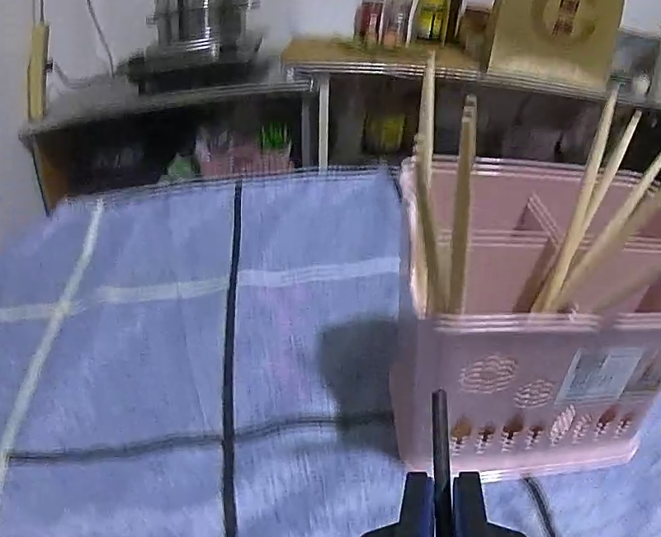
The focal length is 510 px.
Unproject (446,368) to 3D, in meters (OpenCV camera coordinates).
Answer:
(0.049, 0.042, 0.209)

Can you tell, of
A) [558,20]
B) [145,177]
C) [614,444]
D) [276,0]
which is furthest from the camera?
[276,0]

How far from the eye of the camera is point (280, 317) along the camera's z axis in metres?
0.367

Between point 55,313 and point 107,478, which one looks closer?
point 107,478

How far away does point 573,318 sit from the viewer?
0.193 m

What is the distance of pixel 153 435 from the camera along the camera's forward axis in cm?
28.1

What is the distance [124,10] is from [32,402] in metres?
1.449

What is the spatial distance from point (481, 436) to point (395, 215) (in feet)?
0.911

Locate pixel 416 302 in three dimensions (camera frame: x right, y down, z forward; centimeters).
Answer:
(3.6, 1.4, 20.8)

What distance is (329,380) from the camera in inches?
12.34

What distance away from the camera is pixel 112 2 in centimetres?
132.6

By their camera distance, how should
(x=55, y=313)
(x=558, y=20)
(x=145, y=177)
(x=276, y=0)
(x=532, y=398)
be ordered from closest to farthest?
(x=532, y=398)
(x=55, y=313)
(x=558, y=20)
(x=145, y=177)
(x=276, y=0)

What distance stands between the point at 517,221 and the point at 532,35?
97.4 cm

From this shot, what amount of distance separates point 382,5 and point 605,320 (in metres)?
1.422

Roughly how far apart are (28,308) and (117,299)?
0.313 feet

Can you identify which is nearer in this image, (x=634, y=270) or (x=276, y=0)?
(x=634, y=270)

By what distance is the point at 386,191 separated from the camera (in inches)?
20.20

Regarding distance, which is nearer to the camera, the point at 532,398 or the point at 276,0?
the point at 532,398

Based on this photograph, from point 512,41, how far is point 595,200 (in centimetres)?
100.9

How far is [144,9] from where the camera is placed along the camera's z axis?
4.463 ft

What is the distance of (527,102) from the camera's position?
57.41 inches

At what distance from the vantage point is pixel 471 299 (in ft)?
0.777

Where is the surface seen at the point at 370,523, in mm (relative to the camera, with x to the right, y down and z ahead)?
(16, 125, 228)
